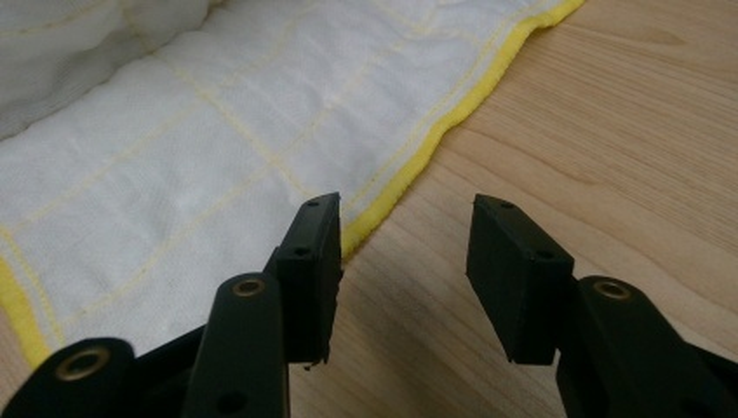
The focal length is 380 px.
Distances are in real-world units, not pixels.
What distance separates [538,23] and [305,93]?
0.346ft

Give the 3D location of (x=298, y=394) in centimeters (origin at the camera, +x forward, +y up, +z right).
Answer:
(10.4, -5.1, -1.9)

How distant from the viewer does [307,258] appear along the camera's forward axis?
72 mm

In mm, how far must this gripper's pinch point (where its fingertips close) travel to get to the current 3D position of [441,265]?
20

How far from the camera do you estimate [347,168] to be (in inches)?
5.40

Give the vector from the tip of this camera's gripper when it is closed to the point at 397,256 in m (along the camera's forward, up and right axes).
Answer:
(0.010, -0.009, 0.001)

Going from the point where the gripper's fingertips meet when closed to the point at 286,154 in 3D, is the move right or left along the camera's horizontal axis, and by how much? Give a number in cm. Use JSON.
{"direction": "left", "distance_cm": 4.0}

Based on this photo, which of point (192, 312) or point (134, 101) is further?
point (134, 101)

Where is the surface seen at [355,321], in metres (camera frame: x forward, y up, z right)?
(0.113, -0.034, -0.004)

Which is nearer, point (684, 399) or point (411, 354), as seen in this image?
point (684, 399)

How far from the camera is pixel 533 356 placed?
7.4cm

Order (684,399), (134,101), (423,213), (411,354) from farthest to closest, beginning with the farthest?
(134,101), (423,213), (411,354), (684,399)

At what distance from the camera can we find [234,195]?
13.5 centimetres

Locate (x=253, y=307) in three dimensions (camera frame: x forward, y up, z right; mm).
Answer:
(63, -17, -19)

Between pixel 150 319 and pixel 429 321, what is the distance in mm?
84

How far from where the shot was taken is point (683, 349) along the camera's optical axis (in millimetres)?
54

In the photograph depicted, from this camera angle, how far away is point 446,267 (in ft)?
0.394

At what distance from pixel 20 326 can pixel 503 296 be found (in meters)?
0.142

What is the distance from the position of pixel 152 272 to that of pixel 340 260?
6.2 centimetres

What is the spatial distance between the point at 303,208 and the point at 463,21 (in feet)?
0.404

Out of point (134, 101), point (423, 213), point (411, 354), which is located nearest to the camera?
point (411, 354)

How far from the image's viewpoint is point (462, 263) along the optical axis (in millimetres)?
121

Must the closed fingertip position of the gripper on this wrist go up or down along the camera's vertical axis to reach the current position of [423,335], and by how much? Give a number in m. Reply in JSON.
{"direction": "down", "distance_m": 0.030}

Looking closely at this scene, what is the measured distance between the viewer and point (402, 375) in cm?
10.5

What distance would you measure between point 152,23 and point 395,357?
175mm

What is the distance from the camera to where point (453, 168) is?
138 mm
